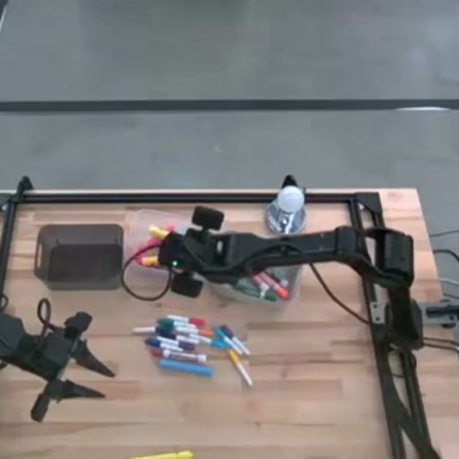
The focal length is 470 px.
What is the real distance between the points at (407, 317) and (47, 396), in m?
0.66
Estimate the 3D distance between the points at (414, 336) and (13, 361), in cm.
74.2
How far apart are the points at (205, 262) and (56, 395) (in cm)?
33.1
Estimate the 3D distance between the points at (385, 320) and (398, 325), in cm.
2.6
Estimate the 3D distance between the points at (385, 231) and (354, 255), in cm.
7.7
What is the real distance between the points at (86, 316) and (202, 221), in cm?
30.7
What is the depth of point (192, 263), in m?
0.83
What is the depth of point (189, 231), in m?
0.97
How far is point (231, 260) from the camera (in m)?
0.79
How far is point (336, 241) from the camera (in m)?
0.71
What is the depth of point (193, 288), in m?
0.97
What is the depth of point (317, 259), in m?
0.73
